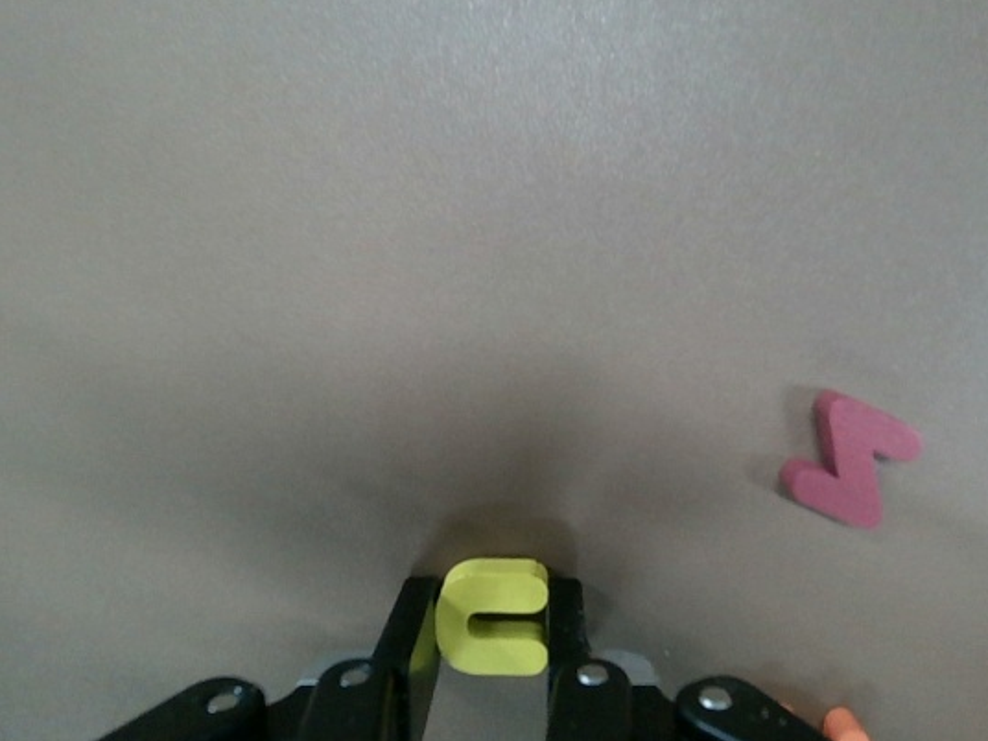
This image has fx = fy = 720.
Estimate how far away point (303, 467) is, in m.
0.147
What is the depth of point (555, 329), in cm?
14.5
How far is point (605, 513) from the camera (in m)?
0.152
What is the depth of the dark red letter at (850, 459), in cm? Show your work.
True span ≈ 2.4 cm
Opposite edges: (824, 514), (876, 408)
Span in the image = √((876 − 824)² + (514 − 408)²) = 118 px
Depth = focal length × true span ÷ span in the image = 720 × 2.4 ÷ 118 = 14.6 cm
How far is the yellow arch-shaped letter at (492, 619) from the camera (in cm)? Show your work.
True span ≈ 2.4 cm
Opposite edges: (492, 559), (492, 675)
Span in the image = 675 − 559 = 116 px
Depth = focal length × true span ÷ span in the image = 720 × 2.4 ÷ 116 = 14.9 cm
